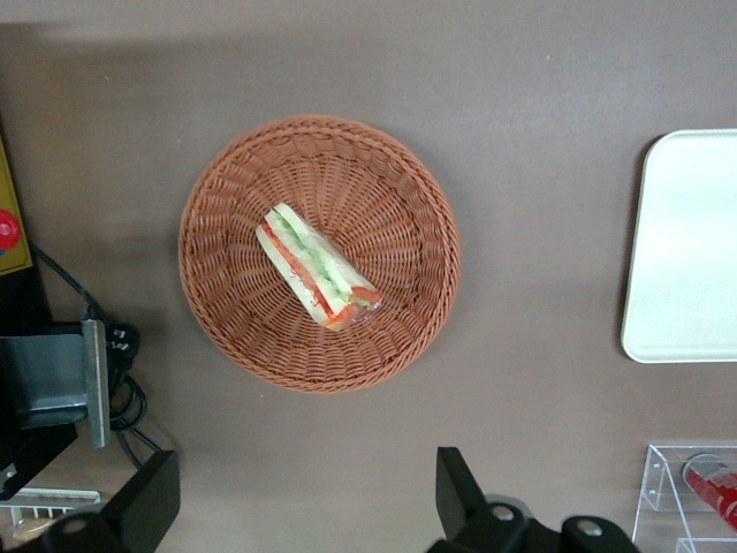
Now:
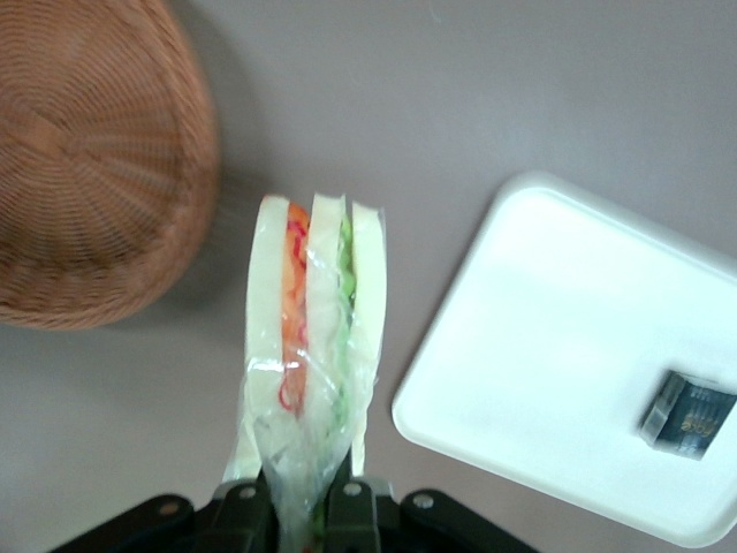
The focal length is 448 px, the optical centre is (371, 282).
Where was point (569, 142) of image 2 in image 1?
[680, 94]
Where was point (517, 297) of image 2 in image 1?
[686, 221]
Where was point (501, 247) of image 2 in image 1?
[659, 190]
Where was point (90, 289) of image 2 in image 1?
[385, 346]
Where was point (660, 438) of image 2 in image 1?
out of view
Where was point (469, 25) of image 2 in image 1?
[575, 52]
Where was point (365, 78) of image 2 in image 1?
[515, 120]
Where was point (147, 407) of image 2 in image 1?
[437, 420]
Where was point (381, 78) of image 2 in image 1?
[527, 115]
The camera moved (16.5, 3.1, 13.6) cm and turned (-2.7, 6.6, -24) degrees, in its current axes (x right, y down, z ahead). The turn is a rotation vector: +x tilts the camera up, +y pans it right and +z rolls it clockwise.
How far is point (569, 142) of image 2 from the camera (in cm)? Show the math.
Match in image 1: (680, 94)
Lens distortion: small
With the camera's turn undone = (680, 94) rotated by (2.7, -6.6, 24) degrees = (663, 209)
Parallax in x = 663 − 569 = 94 px
Pixels from centre = 663 − 371 = 292 px
Depth = (focal length × move right − pixels from centre × move ahead) ÷ parallax = (448 × 16.5 − 292 × 13.6) ÷ 94 = (7392 − 3971.2) ÷ 94 = 3420.8 ÷ 94 = 36.4 cm
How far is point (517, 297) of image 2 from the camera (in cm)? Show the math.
Match in image 1: (686, 221)
Lens distortion: small
With the camera's turn undone = (686, 221) rotated by (2.7, -6.6, 24) degrees = (618, 319)
Parallax in x = 618 − 517 = 101 px
Pixels from centre = 618 − 371 = 247 px
Depth = (focal length × move right − pixels from centre × move ahead) ÷ parallax = (448 × 16.5 − 247 × 13.6) ÷ 101 = (7392 − 3359.2) ÷ 101 = 4032.8 ÷ 101 = 39.9 cm
